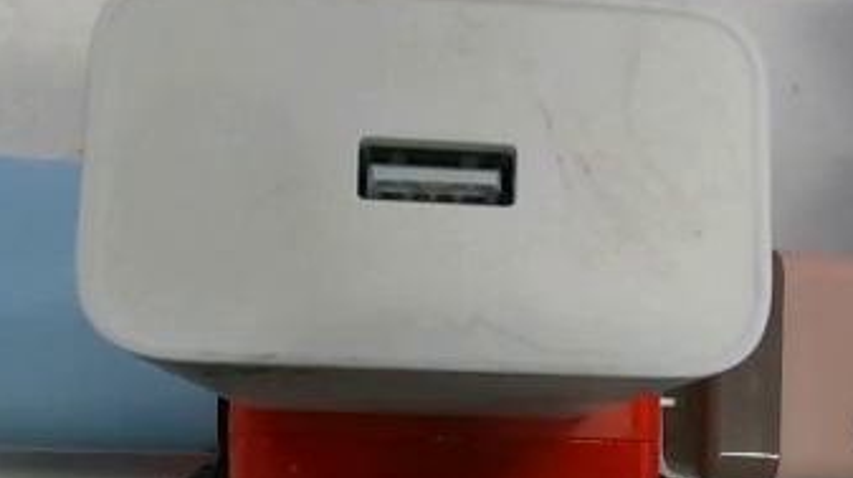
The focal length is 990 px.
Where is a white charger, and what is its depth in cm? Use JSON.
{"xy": [373, 196], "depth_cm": 7.9}
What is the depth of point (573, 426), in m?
0.13
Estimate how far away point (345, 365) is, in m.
0.08
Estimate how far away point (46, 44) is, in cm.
17.1
